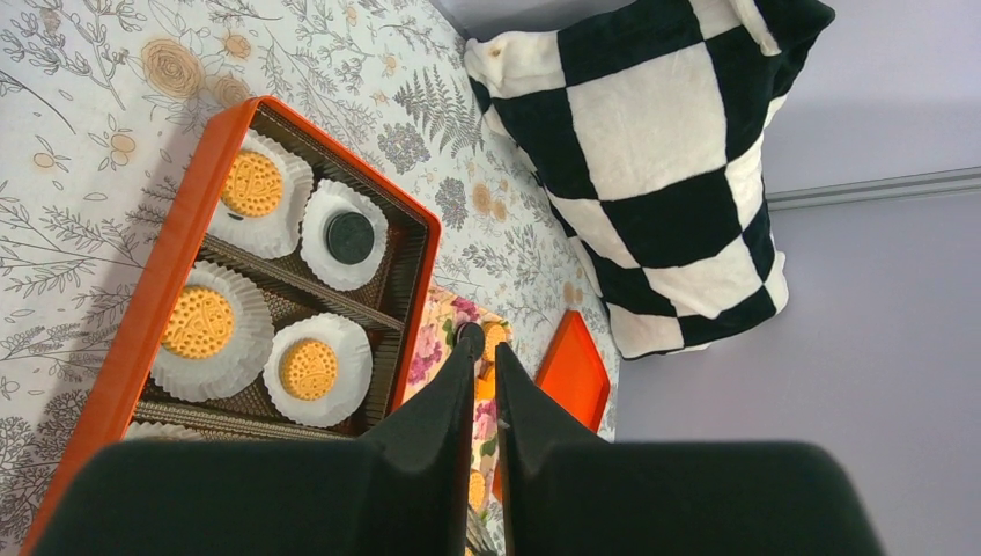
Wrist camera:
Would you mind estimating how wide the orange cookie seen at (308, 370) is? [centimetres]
4.7 centimetres
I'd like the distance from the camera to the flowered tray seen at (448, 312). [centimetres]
55.6 centimetres
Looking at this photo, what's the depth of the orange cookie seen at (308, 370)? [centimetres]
39.6 centimetres
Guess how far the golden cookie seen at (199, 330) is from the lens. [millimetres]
329 millimetres
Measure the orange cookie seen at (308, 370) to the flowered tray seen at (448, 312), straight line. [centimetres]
19.1 centimetres
